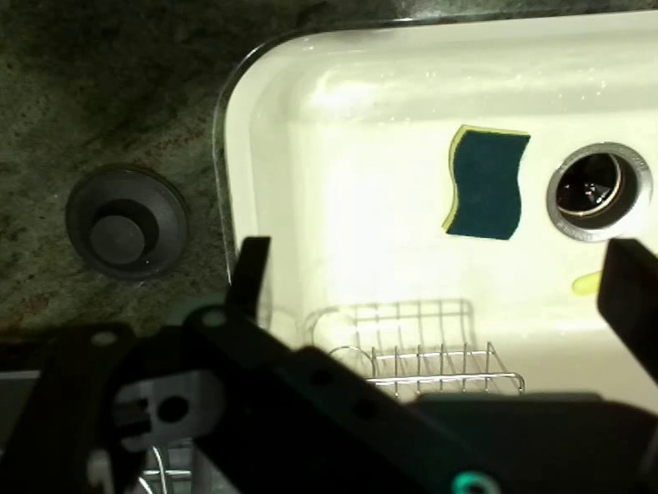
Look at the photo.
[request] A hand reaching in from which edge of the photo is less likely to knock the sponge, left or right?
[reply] Left.
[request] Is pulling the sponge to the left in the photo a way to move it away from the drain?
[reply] Yes.
